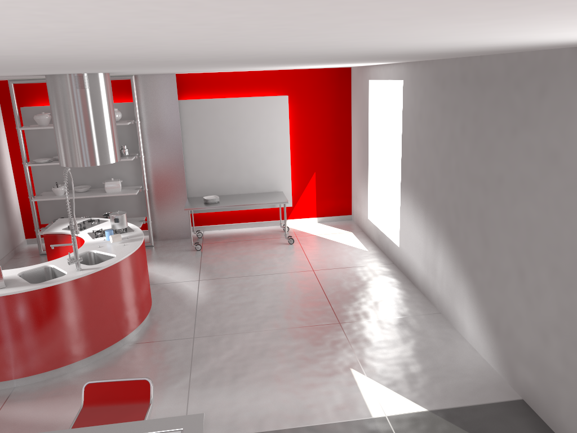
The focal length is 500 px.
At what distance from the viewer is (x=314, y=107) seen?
325 inches

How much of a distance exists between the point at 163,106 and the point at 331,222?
3.39 metres

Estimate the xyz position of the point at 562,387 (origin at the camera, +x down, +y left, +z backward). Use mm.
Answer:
(1166, -1871, -3417)

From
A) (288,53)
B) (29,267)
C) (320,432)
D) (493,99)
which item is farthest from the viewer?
(29,267)

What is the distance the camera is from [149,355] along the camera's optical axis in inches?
186

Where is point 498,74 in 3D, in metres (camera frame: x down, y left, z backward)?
(-1.11, -1.65, -3.91)

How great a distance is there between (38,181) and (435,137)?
5.94 metres

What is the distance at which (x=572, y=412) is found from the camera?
3.33 m

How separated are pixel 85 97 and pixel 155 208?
305 cm

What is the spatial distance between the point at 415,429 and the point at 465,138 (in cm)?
252

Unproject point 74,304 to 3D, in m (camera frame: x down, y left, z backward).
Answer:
(0.77, 1.88, -4.39)

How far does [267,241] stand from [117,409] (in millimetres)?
5176

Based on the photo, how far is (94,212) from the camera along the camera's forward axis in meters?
7.93

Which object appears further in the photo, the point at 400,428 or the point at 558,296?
the point at 400,428

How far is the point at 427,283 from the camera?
5.63 meters

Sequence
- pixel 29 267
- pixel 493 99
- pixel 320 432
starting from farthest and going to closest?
1. pixel 29 267
2. pixel 493 99
3. pixel 320 432

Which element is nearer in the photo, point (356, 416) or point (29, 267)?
point (356, 416)

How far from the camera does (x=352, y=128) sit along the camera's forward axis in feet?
27.5

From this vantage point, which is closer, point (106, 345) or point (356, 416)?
point (356, 416)

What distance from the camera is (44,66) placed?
2.85 m

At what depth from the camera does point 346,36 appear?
1510mm

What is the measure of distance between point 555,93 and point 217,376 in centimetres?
340

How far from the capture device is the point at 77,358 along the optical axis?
449 cm
